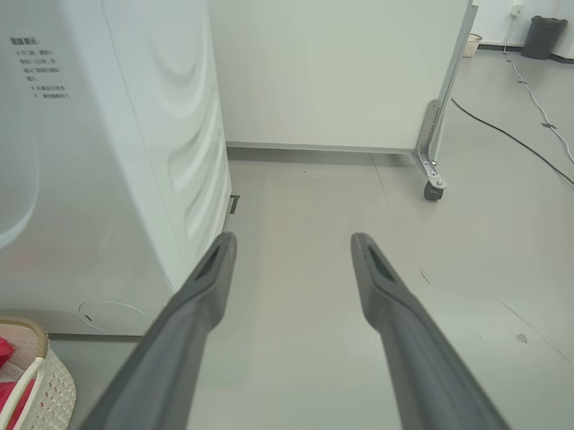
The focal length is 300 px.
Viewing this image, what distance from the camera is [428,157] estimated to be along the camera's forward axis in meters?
0.917

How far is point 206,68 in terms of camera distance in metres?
0.588

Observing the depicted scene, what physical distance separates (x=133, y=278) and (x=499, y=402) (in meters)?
0.570

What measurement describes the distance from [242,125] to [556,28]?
16.470 ft

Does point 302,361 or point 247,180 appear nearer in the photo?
point 302,361

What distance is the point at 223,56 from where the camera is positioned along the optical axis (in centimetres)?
77.4

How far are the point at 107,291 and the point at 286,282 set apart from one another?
1.110 feet

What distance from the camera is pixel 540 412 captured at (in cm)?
40.9

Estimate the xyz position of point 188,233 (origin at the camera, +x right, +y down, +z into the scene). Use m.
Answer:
(-0.160, 0.030, 0.465)

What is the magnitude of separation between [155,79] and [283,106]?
53.4cm

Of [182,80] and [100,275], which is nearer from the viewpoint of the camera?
[100,275]

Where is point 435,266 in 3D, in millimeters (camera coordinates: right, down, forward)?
(327, 113, 651)

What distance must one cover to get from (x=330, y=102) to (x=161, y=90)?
563 millimetres

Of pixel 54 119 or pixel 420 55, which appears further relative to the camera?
pixel 420 55

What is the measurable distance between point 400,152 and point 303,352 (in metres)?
0.686

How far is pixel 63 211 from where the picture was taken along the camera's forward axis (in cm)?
30.6

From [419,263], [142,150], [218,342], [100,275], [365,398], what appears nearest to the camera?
[142,150]

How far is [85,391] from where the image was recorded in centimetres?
42.9

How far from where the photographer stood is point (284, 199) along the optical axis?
867mm

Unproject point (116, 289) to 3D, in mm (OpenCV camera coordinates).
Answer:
(-241, 105, 396)

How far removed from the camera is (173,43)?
1.331 feet

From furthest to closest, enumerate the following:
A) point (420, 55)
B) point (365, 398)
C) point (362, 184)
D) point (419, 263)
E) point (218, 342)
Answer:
point (362, 184) → point (420, 55) → point (419, 263) → point (218, 342) → point (365, 398)

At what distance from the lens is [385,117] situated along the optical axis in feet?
2.812
